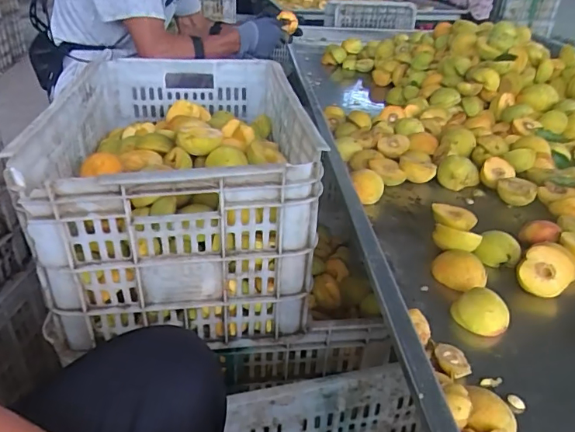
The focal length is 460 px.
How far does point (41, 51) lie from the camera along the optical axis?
1.199 m

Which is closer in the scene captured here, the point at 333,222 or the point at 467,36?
the point at 333,222

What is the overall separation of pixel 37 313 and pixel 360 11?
79.69 inches

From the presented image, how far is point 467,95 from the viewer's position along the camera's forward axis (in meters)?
1.100

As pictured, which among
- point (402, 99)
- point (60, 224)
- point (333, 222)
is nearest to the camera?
point (60, 224)

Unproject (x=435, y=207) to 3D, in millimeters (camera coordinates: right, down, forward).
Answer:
(227, -12, 709)

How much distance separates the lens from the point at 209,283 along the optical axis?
0.600 metres

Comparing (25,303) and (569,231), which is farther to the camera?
(25,303)

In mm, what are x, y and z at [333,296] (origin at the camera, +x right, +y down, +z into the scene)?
(83, 146, 843)

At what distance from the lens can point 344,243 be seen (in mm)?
1012

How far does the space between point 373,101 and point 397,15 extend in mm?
1053

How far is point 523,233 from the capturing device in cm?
67.6

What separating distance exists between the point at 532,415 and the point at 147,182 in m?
0.440

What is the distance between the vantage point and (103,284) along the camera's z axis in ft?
1.887

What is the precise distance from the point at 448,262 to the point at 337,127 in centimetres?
55.1

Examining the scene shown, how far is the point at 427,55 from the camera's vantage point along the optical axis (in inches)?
53.98

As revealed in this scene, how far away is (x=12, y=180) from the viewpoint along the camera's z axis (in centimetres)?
49.0

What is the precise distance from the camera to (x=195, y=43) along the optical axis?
3.719 ft

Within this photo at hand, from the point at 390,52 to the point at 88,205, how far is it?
134.1 centimetres

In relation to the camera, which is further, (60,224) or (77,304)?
(77,304)

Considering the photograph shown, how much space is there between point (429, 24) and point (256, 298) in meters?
2.490

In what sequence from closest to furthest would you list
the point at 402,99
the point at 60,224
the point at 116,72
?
1. the point at 60,224
2. the point at 116,72
3. the point at 402,99

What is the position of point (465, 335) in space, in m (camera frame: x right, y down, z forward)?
(0.201, 0.135, 0.523)
